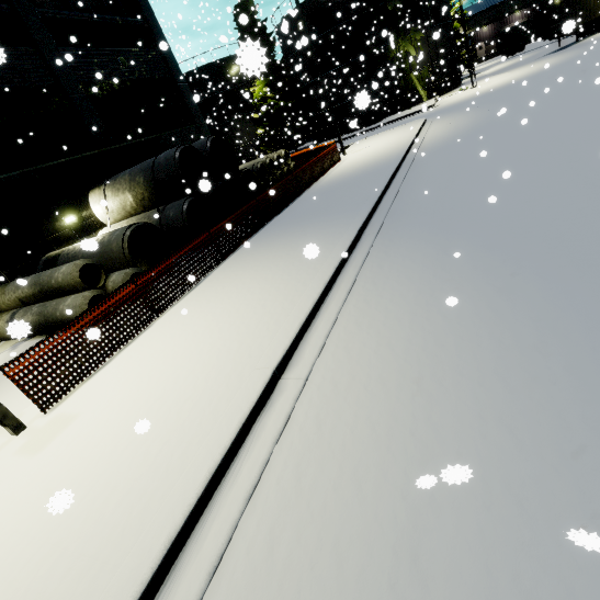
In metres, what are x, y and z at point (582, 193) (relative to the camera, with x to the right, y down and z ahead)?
(5.29, -1.99, 6.27)

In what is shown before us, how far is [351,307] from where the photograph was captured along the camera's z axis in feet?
19.6

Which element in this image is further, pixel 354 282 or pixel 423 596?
pixel 354 282

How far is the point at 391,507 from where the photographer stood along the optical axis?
2.87 metres

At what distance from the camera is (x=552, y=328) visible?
12.6 ft

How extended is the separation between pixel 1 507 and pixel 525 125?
16846mm

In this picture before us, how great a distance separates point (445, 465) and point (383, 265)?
4.47 m

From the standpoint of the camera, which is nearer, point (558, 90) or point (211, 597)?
point (211, 597)

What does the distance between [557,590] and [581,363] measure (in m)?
2.08

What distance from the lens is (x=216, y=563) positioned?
9.94 ft

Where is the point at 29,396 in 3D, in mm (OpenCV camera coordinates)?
(-4567, 1638, 6215)

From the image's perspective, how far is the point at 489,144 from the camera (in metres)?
12.0

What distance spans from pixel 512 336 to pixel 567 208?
12.2 ft

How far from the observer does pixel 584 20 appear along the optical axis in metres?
32.2

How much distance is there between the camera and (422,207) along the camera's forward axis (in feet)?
29.5

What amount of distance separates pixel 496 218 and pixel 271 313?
480 centimetres

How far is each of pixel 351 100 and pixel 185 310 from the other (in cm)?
3635

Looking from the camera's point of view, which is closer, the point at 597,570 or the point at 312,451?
the point at 597,570

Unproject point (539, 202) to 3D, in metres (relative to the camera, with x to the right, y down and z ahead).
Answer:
(4.72, -1.92, 6.66)

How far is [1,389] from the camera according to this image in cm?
890

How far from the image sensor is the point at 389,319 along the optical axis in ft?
17.2

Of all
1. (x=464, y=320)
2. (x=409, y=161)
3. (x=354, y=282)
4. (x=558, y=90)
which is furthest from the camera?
(x=558, y=90)

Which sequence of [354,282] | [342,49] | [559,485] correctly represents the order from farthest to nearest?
1. [342,49]
2. [354,282]
3. [559,485]
